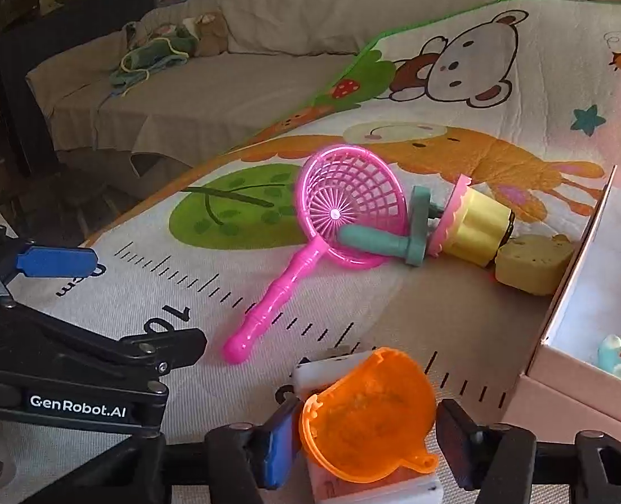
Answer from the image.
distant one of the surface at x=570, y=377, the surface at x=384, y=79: The surface at x=384, y=79.
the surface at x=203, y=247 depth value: 30.7 centimetres.
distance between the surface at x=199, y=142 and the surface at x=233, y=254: 77.4 centimetres.
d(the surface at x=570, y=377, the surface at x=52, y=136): 223.6 centimetres.
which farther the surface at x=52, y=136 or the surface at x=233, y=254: The surface at x=52, y=136.
